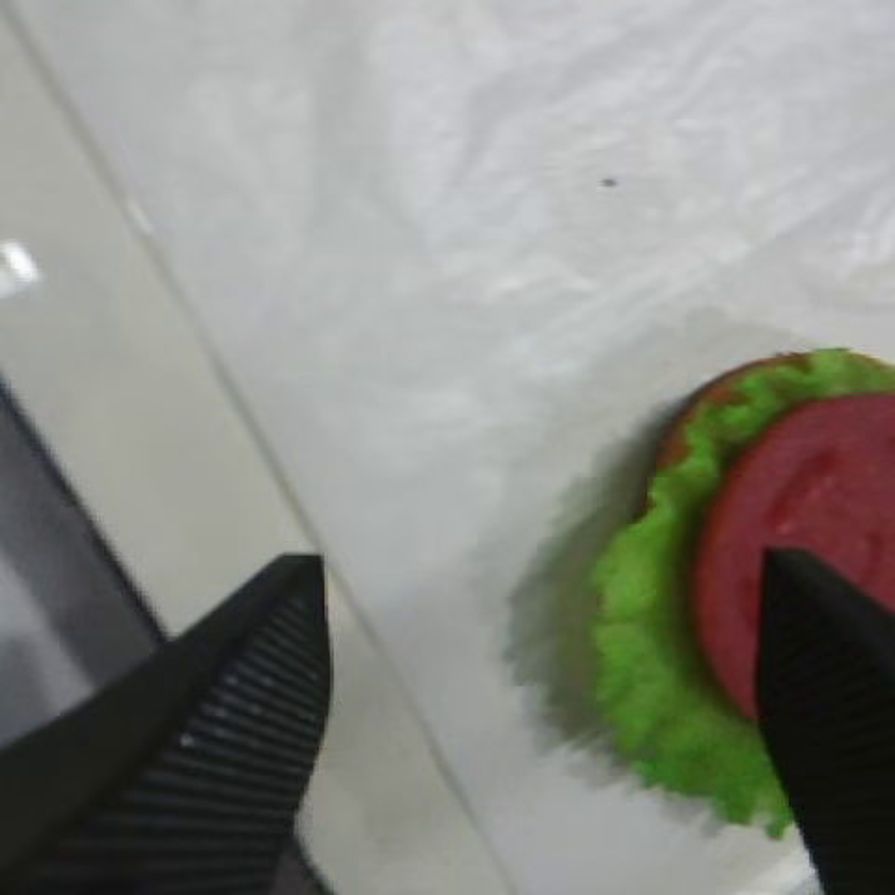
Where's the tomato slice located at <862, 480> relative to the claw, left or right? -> Right.
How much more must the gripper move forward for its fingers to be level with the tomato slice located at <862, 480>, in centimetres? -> 7.9 cm.
